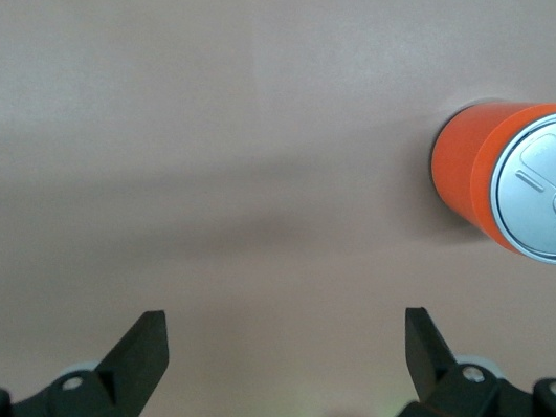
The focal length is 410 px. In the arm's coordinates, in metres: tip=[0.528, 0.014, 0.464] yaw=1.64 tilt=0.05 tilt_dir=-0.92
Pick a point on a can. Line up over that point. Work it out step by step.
Can: pixel (545, 175)
Spot straight below the gripper: (317, 161)
Gap right in the image ≈ 0.246 m
Gap up in the image ≈ 0.009 m (as if seen from straight overhead; perspective puts the point's pixel below the landing spot)
Image right, in the arm's axes = (cos(yaw), sin(yaw)) = (cos(1.64), sin(1.64)) = (-0.069, 0.998)
Image up, in the arm's axes = (-sin(yaw), cos(yaw)) = (-0.998, -0.069)
Move = gap right × image right + gap up × image up = 0.246 × (-0.069, 0.998) + 0.009 × (-0.998, -0.069) = (-0.026, 0.245) m
Target = tip + move = (0.528, 0.014) + (-0.026, 0.245) = (0.502, 0.259) m
Length of the move = √((-0.026)² + 0.245²) = 0.246 m
Lined up before the move (within 0.02 m)? 0.246 ≥ 0.02, so no
